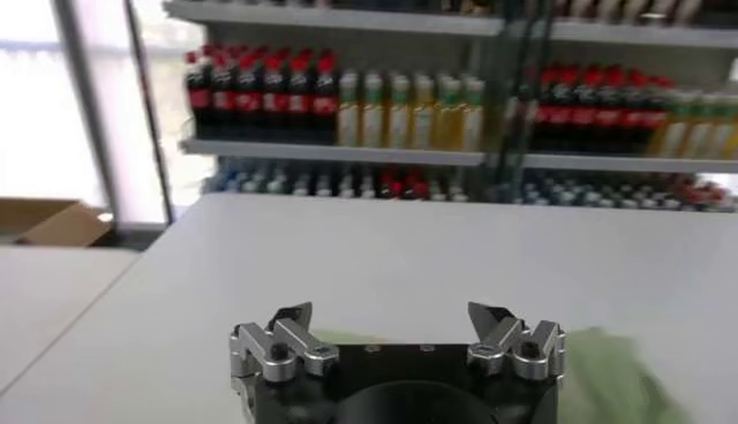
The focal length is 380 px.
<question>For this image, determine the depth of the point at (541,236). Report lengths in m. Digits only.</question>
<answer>0.530</answer>
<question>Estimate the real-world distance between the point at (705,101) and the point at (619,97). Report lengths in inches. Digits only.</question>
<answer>9.9</answer>
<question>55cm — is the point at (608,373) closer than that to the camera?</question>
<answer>yes</answer>
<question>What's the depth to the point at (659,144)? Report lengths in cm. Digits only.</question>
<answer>115.7</answer>
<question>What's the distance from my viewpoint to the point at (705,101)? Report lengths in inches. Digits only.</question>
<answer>43.3</answer>
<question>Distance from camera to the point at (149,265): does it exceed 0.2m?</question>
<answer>yes</answer>
